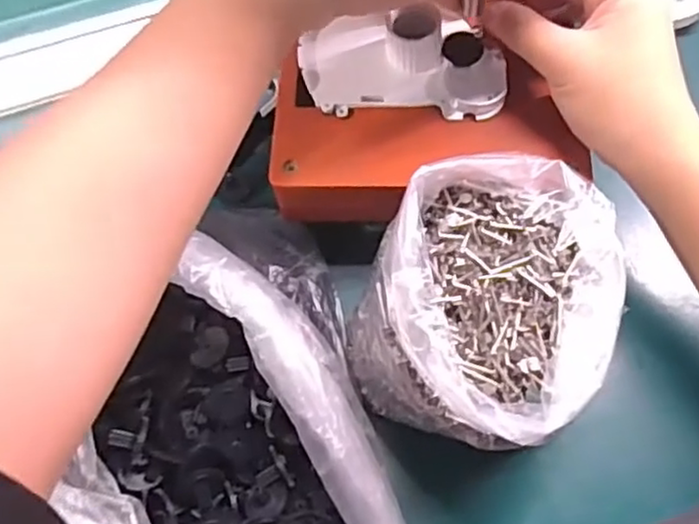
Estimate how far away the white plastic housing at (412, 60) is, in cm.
33.4
